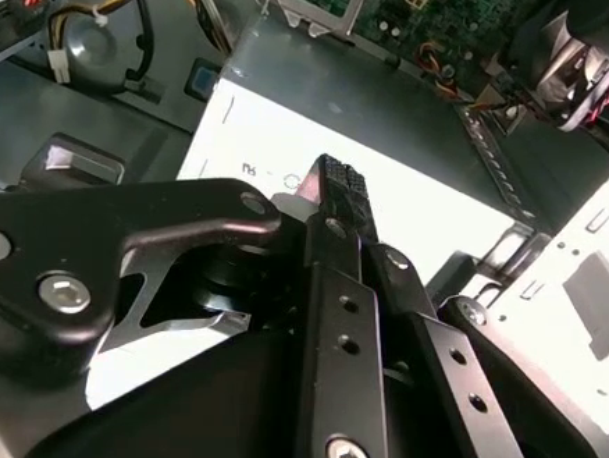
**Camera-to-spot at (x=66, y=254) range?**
Its depth is about 7.8 cm.

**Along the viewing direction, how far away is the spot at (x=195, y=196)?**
About 10.7 cm from the camera.

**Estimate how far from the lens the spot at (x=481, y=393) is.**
8.7 cm.

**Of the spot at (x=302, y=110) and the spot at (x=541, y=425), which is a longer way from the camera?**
the spot at (x=302, y=110)

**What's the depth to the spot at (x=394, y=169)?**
21.1 cm.

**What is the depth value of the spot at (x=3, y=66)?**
33.2 cm.

